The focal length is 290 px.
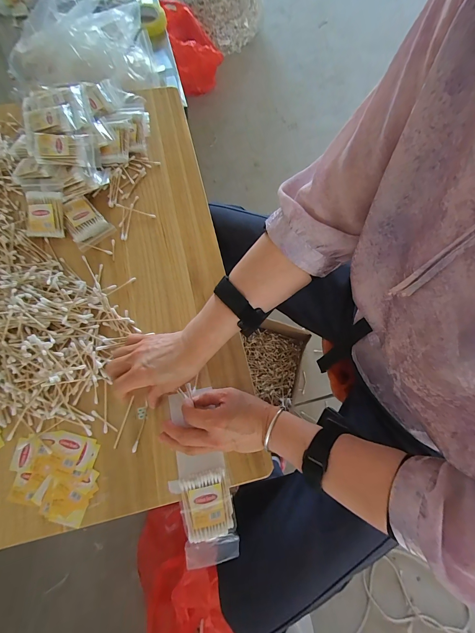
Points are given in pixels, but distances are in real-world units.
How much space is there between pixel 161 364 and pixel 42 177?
38.8 centimetres

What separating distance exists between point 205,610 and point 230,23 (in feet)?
6.410

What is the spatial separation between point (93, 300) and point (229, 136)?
1065 millimetres

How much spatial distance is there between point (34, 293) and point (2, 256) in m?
0.102

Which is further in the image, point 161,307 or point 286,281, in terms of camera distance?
point 161,307

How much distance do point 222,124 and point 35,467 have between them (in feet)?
4.302

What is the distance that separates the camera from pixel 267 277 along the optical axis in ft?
1.088

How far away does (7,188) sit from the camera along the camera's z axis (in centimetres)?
51.0

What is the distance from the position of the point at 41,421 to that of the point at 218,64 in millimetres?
1451

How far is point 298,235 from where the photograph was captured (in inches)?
12.06

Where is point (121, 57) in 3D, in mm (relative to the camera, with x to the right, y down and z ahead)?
(-257, -574, 647)

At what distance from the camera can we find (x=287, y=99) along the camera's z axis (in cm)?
127.2

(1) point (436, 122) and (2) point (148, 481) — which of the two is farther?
(2) point (148, 481)

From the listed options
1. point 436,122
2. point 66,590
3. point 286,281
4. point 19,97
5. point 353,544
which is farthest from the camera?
point 66,590

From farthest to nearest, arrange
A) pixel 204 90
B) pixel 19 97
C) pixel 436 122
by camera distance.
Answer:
pixel 204 90 > pixel 19 97 > pixel 436 122

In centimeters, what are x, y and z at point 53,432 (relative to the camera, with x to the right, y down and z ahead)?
(-24.4, 15.5, 38.8)

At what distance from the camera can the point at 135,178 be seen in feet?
1.767

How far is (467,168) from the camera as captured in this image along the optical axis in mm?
178

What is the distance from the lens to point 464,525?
21.6 centimetres

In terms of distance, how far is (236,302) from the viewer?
13.20 inches

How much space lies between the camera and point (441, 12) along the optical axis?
17.3 cm

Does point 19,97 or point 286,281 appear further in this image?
point 19,97

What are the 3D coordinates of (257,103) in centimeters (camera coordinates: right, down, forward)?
(8.6, -92.1, 125.8)
